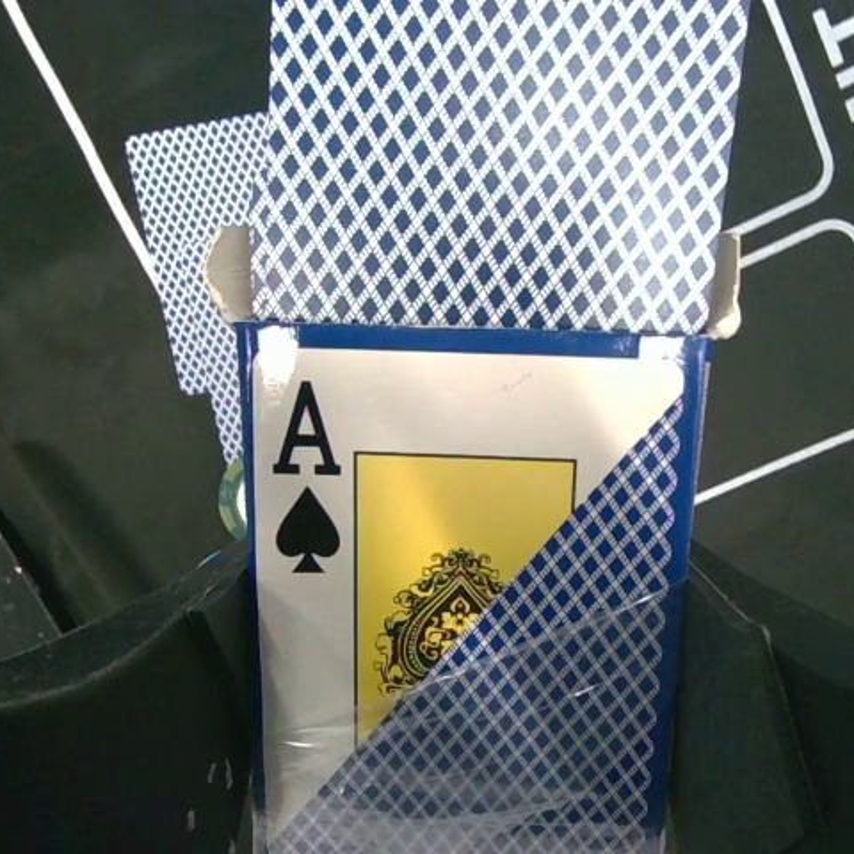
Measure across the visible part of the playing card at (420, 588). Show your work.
True size ≈ 5.9 cm
Opposite edges: (258, 588), (668, 588)
Size in the image = 668 - 258 = 410 px
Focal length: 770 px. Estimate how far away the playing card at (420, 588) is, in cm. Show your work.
Depth = focal length × true size / size in the image = 770 × 5.9 / 410 = 11.1 cm
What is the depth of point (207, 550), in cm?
28.3
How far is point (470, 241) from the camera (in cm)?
10.5
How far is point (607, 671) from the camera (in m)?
0.113
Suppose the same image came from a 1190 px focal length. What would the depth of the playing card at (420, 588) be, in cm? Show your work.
Depth = focal length × true size / size in the image = 1190 × 5.9 / 410 = 17.1 cm
